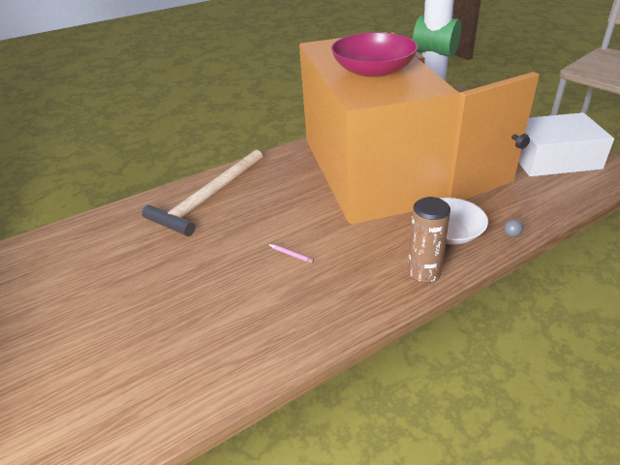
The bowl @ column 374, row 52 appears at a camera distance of 0.901 metres.
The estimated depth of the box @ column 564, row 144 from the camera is 0.925 metres.
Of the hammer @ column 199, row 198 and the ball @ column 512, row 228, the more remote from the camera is the hammer.
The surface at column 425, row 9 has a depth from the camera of 1.050 metres.
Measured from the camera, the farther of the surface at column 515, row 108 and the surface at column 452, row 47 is the surface at column 452, row 47.
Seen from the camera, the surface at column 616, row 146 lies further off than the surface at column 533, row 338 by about 0.869 metres.
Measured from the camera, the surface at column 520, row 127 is 0.870 metres away.
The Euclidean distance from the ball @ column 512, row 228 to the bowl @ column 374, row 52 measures 0.407 metres.
